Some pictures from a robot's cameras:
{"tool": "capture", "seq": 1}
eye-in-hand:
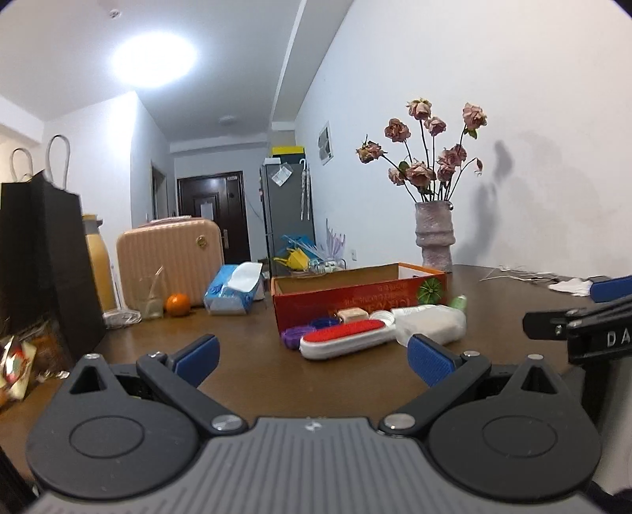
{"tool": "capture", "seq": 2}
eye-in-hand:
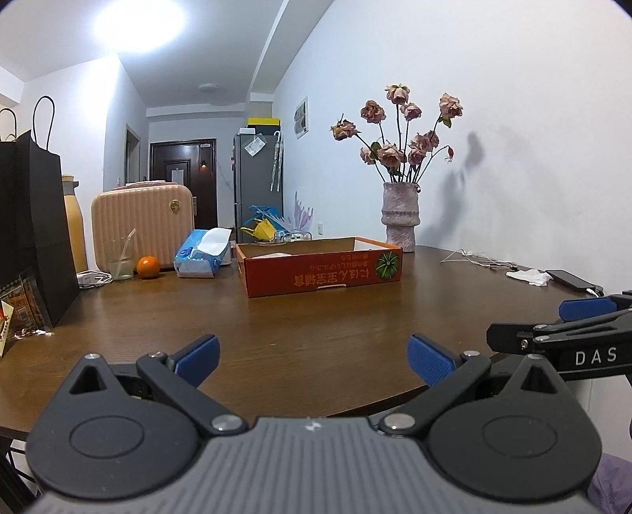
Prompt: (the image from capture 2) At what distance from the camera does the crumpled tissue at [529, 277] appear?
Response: About 57.2 cm

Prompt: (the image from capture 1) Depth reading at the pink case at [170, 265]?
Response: About 72.0 cm

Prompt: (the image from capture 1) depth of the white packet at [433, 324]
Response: About 36.3 cm

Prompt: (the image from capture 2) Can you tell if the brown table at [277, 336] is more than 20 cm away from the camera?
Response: Yes

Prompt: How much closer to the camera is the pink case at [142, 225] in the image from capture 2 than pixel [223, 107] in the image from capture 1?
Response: 271.6 cm

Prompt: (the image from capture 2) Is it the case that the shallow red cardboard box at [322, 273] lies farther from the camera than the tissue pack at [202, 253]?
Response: No

